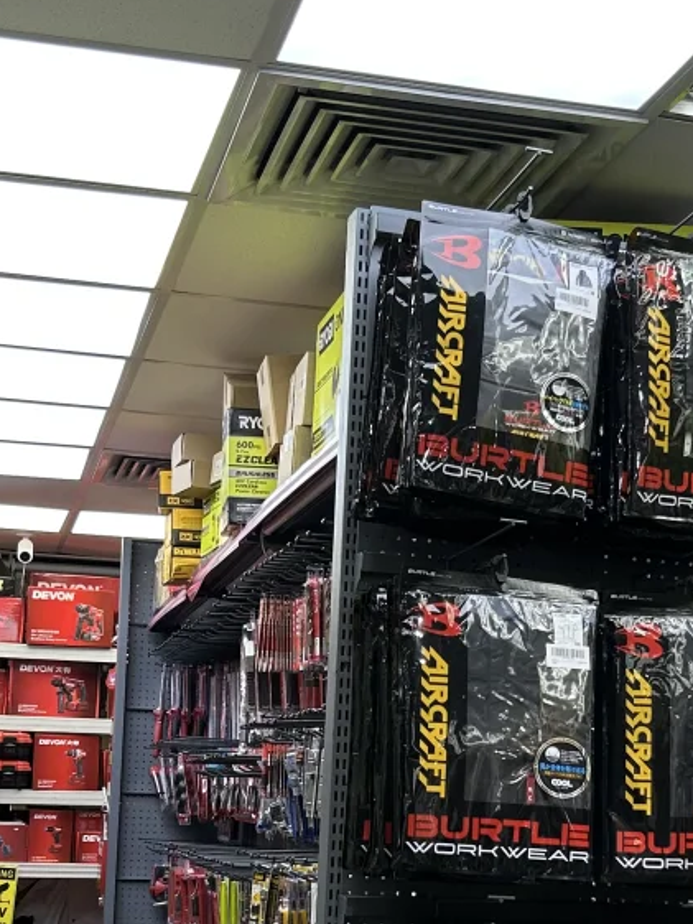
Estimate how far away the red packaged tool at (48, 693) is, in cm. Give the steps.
Opposite edges: (9, 687), (99, 690)
Physical size across the line of sight ≈ 37.2 cm
Apparent size = √((99 − 9)² + (690 − 687)²) = 90 px
Focal length ≈ 1780 px
Distance = focal length × physical size / apparent size = 1780 × 37.2 / 90 = 735.7 cm
